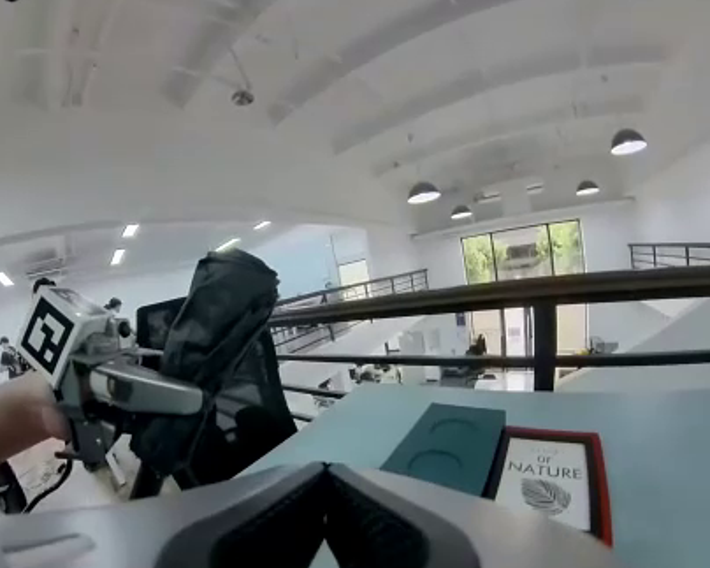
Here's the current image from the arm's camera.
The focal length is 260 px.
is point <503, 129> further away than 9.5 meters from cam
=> No
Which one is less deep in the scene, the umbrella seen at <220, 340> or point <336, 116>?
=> umbrella seen at <220, 340>
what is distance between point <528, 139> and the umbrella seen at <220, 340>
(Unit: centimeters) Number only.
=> 642.4
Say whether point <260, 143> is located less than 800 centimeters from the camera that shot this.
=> Yes
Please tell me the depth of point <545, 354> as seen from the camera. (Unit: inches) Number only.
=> 25.7
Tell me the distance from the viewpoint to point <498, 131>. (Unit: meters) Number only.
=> 4.504
